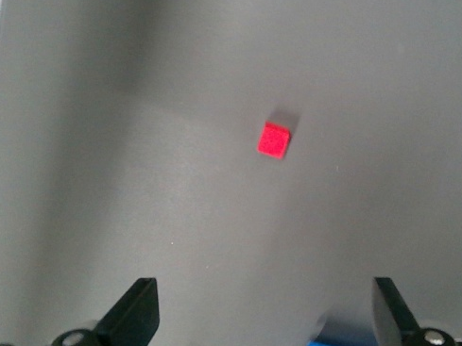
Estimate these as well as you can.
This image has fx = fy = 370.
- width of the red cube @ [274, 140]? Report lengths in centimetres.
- about 3.9 centimetres
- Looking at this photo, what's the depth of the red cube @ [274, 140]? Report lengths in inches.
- about 19.6 inches
